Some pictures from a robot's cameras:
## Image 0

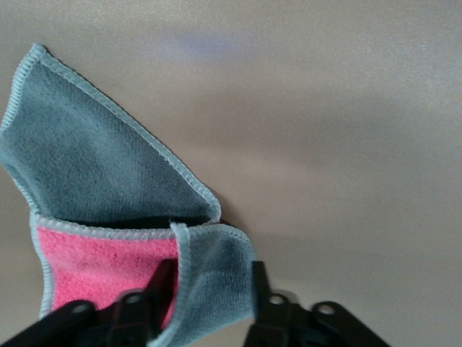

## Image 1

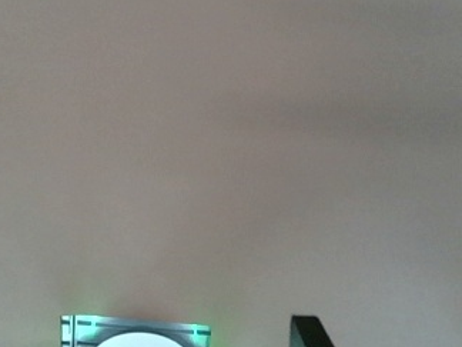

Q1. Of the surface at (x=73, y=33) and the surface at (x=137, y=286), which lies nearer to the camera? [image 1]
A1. the surface at (x=73, y=33)

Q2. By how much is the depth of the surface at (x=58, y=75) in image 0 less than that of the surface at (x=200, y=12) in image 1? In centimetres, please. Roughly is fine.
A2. 37 centimetres

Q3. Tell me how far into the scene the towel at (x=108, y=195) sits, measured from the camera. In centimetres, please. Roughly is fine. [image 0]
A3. about 14 centimetres

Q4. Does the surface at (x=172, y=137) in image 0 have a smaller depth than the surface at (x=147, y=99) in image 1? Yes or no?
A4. yes

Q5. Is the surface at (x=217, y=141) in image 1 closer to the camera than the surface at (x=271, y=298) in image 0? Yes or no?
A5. no

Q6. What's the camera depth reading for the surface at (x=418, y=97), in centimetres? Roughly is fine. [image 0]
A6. about 15 centimetres

